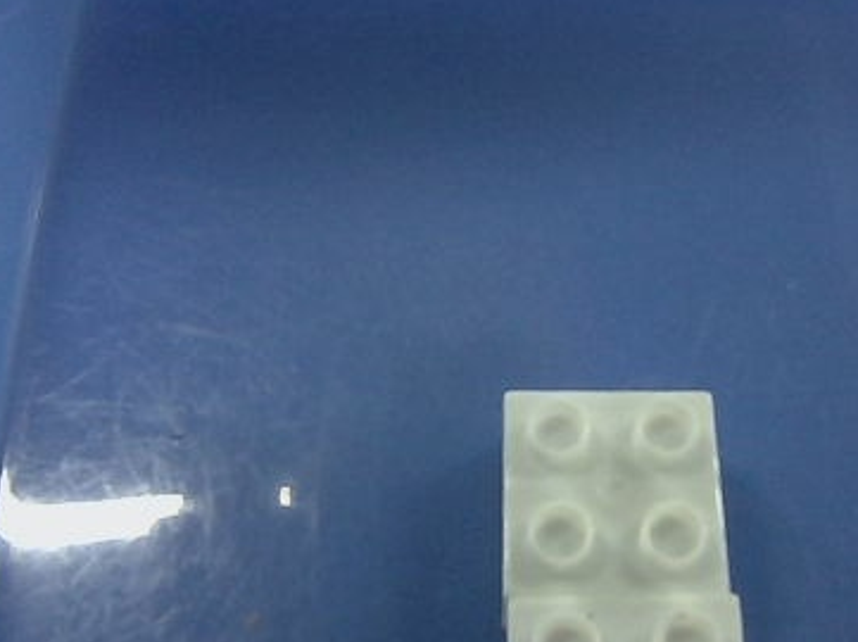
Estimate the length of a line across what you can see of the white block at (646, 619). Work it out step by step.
Physical span ≈ 3.2 cm
Edge pixels: (505, 622), (741, 618)
Span in pixels = √((741 − 505)² + (622 − 618)²) = 236 px
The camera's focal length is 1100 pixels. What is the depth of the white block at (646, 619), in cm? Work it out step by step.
Distance = focal length × physical span / span in pixels = 1100 × 3.2 / 236 = 14.9 cm
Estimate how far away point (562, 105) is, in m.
0.221
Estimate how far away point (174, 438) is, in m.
0.184
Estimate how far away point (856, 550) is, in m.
0.179
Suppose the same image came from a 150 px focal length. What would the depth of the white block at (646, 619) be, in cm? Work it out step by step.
Distance = focal length × physical span / span in pixels = 150 × 3.2 / 236 = 2.0 cm
